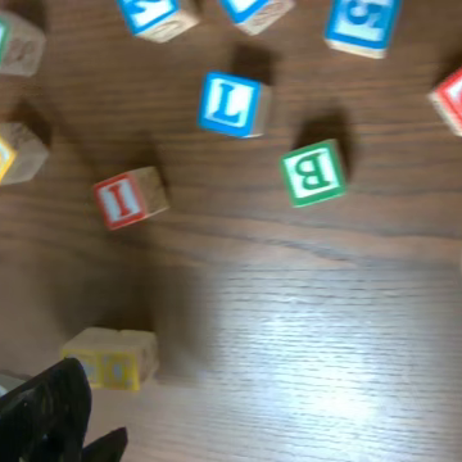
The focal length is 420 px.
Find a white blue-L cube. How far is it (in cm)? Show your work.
Pixel: (235, 100)
Edge pixels: (227, 133), (241, 77)
Span in pixels = √((241 − 227)² + (133 − 77)²) = 58 px
True span ≈ 3.1 cm
Distance from the camera = focal length × true span / span in pixels = 420 × 3.1 / 58 = 22.4 cm
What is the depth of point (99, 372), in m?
0.287
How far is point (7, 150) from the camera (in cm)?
26.4
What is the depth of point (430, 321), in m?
0.264
